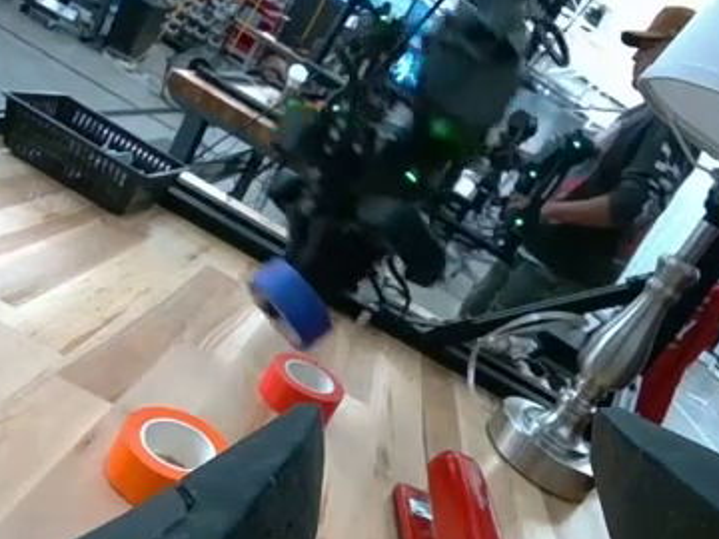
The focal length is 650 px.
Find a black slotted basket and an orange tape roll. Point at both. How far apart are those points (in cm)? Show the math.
Black slotted basket: at (58, 134), depth ~ 60.5 cm
Orange tape roll: at (164, 446), depth ~ 36.2 cm
Gap across the image ~ 31.5 cm
Depth gap = 60.5 - 36.2 = 24.3 cm
Distance = sqrt(gap across the image**2 + depth gap**2) = sqrt(31.5**2 + 24.3**2) = 39.8 cm
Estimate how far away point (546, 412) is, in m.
0.712
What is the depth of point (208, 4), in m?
4.308
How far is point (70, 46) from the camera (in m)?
4.226
